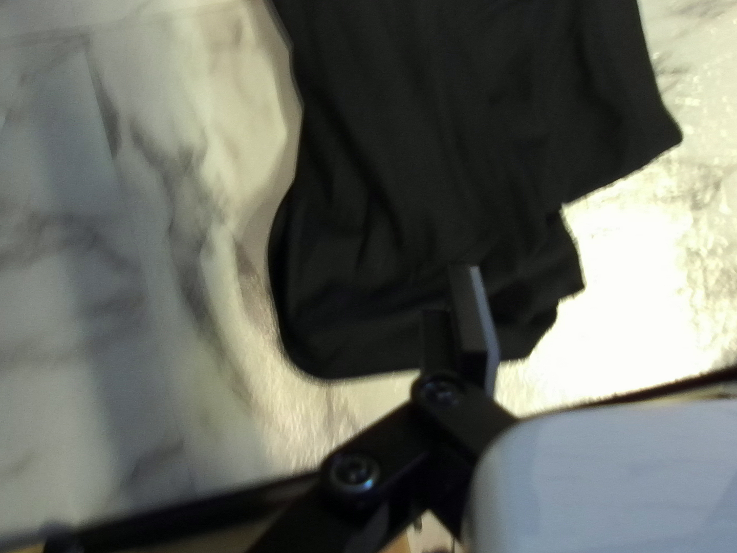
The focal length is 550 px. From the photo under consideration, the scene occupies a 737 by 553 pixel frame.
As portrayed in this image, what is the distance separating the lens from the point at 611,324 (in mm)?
391

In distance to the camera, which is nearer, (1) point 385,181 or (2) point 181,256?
(1) point 385,181

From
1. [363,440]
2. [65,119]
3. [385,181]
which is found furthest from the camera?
[65,119]

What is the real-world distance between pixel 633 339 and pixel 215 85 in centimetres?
33.8

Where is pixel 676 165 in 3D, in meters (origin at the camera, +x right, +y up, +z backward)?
(0.219, 0.079, -0.383)

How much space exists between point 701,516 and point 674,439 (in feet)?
0.038

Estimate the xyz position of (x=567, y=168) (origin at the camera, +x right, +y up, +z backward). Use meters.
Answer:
(0.135, 0.073, -0.369)

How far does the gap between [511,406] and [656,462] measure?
34.0 cm

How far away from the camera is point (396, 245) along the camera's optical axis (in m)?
0.337

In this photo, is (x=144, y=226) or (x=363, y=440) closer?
(x=363, y=440)

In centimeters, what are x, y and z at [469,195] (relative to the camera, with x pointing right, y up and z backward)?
(6.1, 4.9, -33.1)

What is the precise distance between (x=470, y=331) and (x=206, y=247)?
11.58 inches

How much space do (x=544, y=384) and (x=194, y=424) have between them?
24.8cm

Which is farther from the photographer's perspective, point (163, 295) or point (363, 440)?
point (163, 295)

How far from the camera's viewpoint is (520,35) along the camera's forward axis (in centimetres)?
36.6

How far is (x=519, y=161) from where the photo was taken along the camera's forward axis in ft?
1.159

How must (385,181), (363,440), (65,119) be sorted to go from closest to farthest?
(363,440), (385,181), (65,119)

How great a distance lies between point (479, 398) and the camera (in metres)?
0.099

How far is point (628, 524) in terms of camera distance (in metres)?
0.061

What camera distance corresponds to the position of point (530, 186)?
0.334 metres

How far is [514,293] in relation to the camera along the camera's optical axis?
33.9 centimetres

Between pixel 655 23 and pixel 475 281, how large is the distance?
345 millimetres

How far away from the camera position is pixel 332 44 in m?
0.325
